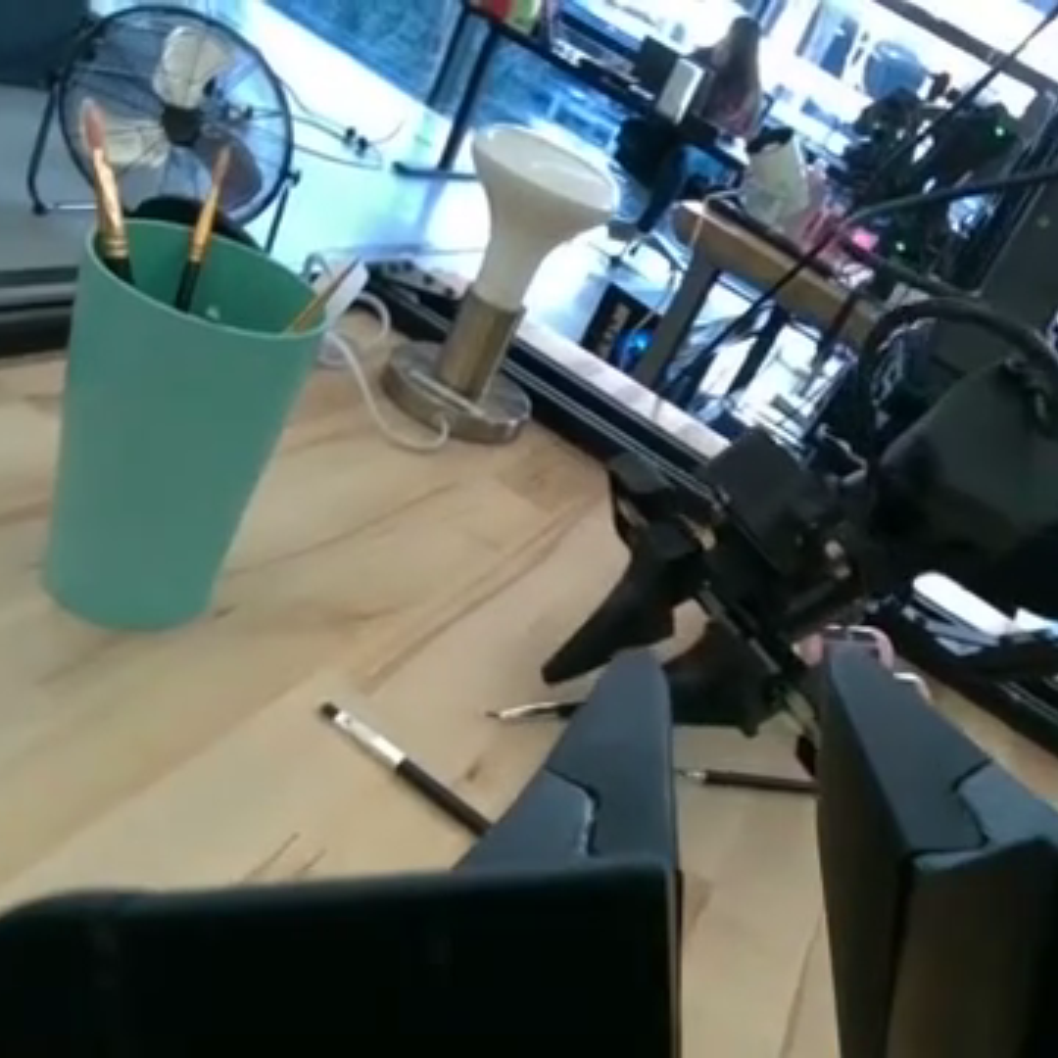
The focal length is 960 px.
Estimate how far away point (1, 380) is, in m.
0.431
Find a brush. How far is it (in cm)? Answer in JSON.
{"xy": [207, 216], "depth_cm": 33.0}
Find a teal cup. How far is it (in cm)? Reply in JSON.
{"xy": [180, 395], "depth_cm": 29.5}
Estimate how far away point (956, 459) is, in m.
0.362
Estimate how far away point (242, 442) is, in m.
0.319
